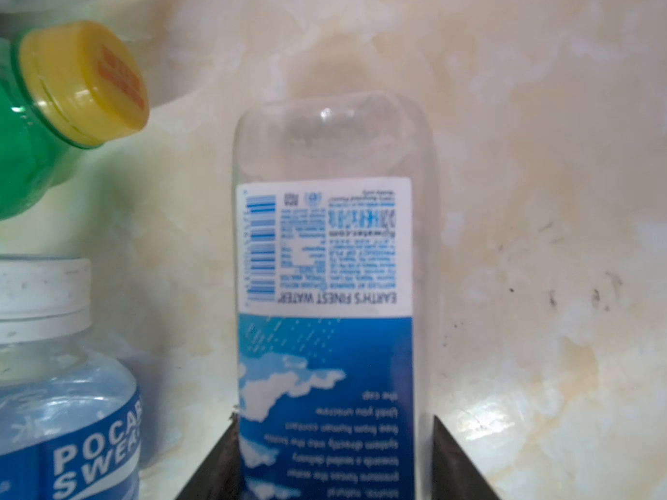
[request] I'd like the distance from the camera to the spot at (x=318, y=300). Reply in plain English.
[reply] It's roughly 0.071 metres from the lens.
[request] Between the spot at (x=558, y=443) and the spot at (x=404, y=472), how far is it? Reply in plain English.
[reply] Just about 0.089 metres.
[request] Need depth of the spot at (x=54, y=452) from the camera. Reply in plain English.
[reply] 0.084 metres or so.
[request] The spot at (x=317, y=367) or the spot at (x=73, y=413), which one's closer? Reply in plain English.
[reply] That's the spot at (x=317, y=367).
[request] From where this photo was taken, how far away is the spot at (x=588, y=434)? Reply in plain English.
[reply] The depth is 0.119 metres.
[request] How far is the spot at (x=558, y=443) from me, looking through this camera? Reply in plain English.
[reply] Estimated at 0.120 metres.
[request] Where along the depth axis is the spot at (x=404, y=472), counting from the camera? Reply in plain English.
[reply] The depth is 0.068 metres.
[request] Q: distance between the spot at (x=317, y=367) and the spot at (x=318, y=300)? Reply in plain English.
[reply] That's roughly 0.013 metres.
